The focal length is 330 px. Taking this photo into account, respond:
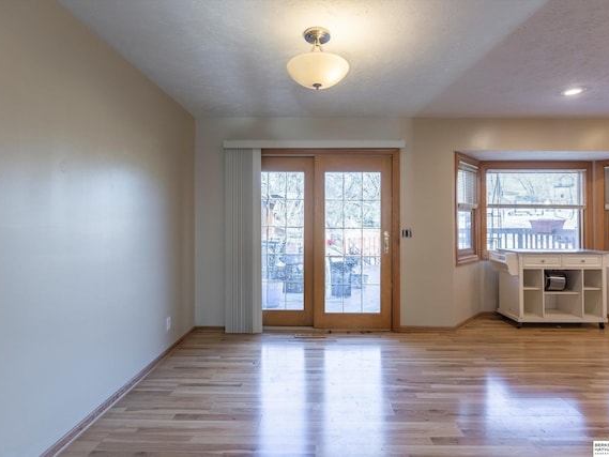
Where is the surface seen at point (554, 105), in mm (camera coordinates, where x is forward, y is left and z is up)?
(3193, -2484, 1219)

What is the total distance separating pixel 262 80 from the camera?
273 cm

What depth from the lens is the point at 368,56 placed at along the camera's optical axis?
2.29 m

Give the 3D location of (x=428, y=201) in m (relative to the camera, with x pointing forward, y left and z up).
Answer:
(3.66, -1.40, 0.30)

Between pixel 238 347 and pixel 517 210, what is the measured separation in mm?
3898

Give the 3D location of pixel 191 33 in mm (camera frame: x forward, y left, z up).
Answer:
(2060, 702, 1209)

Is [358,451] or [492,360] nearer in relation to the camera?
[358,451]

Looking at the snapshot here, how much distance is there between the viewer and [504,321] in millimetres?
3989

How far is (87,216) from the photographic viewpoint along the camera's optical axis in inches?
80.3

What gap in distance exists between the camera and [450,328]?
365 cm

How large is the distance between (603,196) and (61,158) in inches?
223

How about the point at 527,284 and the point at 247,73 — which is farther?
the point at 527,284

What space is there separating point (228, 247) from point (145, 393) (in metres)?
1.63

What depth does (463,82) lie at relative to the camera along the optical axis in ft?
8.94

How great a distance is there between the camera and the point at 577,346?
125 inches

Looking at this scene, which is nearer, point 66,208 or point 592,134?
point 66,208

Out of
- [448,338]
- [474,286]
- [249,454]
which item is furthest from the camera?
[474,286]

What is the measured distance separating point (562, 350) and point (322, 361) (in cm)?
231

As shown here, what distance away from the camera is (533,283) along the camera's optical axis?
3.91 m

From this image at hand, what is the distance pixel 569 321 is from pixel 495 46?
10.7ft

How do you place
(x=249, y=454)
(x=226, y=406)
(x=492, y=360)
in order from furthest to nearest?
(x=492, y=360) → (x=226, y=406) → (x=249, y=454)

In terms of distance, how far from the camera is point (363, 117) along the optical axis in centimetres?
363

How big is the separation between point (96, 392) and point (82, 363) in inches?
10.3
